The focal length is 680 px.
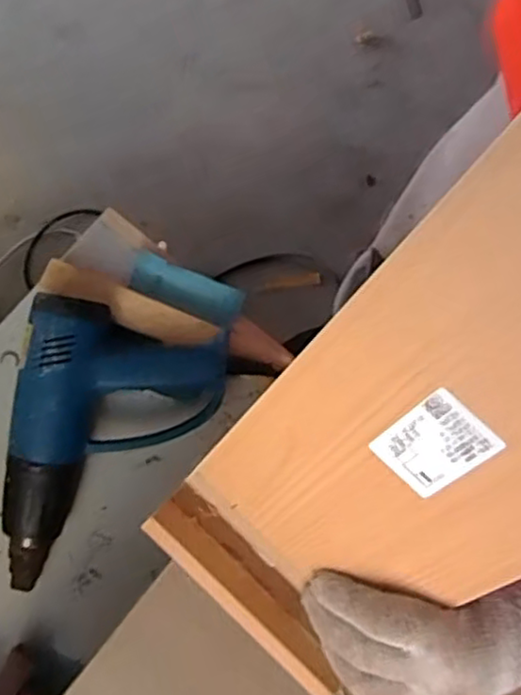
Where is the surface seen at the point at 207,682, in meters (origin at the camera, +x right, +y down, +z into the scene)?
(-0.038, 0.240, 0.489)

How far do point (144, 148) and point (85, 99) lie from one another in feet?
0.530

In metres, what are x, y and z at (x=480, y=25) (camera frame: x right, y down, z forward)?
(0.439, -0.647, 1.396)

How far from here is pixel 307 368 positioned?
1.163ft

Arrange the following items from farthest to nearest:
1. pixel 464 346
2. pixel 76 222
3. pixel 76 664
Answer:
pixel 76 222 → pixel 76 664 → pixel 464 346

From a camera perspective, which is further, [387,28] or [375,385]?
[387,28]

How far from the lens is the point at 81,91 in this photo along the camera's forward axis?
1.350 meters

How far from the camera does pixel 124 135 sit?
1324 millimetres

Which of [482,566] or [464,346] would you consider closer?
[464,346]

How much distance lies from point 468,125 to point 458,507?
48.1 centimetres

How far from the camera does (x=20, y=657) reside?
0.596 metres

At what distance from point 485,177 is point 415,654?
0.259 m

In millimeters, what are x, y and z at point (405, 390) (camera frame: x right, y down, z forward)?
(70, 21, 334)

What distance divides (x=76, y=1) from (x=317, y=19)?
1.650 feet

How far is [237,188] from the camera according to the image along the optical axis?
1.342 meters

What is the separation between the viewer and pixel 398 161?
1.338m

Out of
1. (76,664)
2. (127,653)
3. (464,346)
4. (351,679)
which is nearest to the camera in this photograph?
(464,346)

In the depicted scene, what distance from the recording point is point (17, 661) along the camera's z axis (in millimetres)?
594

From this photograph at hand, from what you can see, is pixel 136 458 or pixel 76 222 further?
pixel 76 222

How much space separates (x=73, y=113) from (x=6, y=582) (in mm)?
1007

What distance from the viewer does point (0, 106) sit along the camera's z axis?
1357 millimetres

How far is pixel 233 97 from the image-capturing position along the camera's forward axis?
1356mm

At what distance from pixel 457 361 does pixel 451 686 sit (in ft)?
0.609
